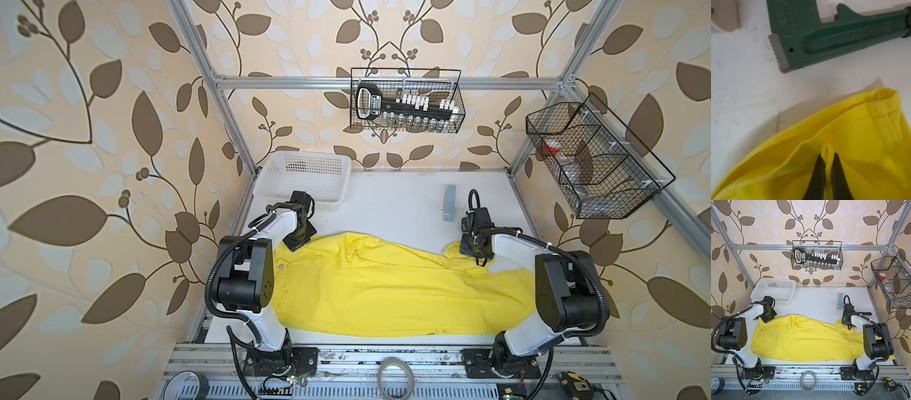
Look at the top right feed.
the point at (823, 153) or the point at (746, 152) nearer to camera

point at (823, 153)

the pipe wrench at (836, 38) or the point at (720, 69) nearer to camera

pipe wrench at (836, 38)

For this image, determine the depth of the point at (740, 128). Measure in cm.

11.5

